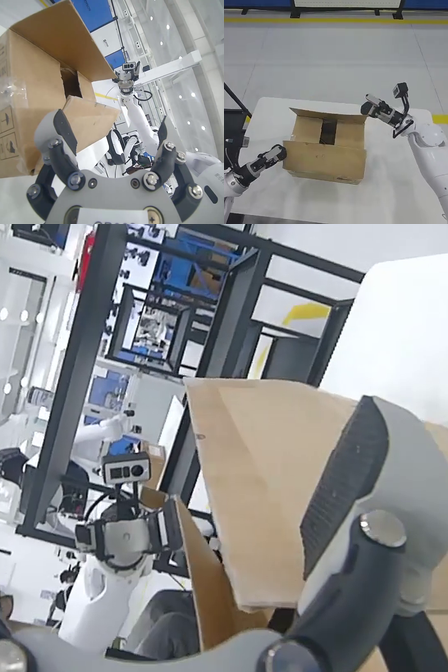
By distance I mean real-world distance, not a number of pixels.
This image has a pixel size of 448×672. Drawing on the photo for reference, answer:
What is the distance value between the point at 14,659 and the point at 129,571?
0.543 meters

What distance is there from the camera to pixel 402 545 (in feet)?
0.260

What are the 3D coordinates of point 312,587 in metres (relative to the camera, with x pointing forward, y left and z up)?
(0.084, -0.016, -0.027)

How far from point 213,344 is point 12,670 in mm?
1023

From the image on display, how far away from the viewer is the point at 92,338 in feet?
2.878

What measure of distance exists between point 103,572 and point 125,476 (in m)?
0.152

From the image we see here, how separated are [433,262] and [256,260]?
366 mm

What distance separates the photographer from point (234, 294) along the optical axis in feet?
3.173

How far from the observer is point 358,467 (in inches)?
3.59

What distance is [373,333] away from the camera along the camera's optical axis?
626 mm

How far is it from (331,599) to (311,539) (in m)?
0.021

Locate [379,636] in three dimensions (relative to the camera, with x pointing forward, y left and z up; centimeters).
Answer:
(7.4, -2.5, -3.1)

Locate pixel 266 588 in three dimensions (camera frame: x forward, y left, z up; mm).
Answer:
(115, -11, -38)

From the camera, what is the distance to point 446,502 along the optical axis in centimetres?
8.5

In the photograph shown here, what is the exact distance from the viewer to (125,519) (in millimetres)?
503

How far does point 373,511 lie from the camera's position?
0.267ft

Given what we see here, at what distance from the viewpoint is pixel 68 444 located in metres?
0.999
